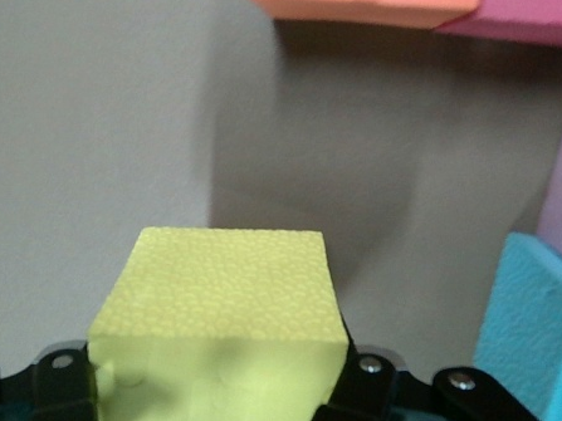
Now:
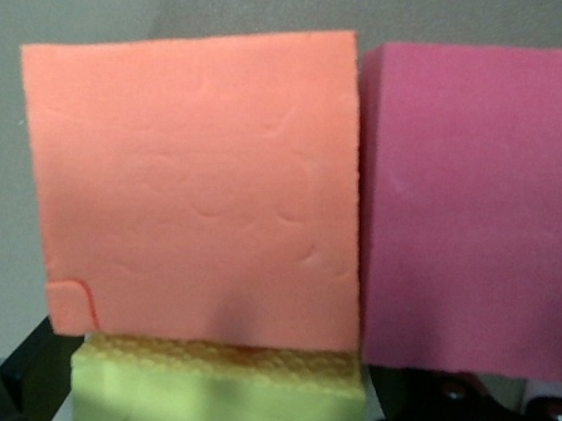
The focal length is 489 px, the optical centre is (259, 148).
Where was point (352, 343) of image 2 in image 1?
[472, 3]
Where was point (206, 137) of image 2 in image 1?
out of view
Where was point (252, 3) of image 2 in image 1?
out of view
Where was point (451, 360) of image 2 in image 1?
[546, 13]
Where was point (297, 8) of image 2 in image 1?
out of view
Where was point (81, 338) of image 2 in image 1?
on the gripper
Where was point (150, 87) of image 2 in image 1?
out of view
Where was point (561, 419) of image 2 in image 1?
on the gripper
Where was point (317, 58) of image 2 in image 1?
out of view
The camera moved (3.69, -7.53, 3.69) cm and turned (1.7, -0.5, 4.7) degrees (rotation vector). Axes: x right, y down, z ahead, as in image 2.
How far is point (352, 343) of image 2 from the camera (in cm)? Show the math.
In image 1: (472, 3)
Lens distortion: small
With the camera's turn undone = (472, 3) rotated by (-1.7, 0.5, -4.7) degrees = (463, 1)
Disparity in y = 1 − 343 = -342 px
Pixels from centre = 1 − 148 = -147 px
Depth = (focal length × move down − pixels from centre × move ahead) ÷ disparity = (489 × (-7.53) − (-147) × 3.69) ÷ (-342) = (-3682.17 − (-542.43)) ÷ (-342) = -3139.74 ÷ (-342) = 9.2 cm
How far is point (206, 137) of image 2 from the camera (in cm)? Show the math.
In image 1: out of view, so can't triangulate
Estimated depth ≈ 8.8 cm
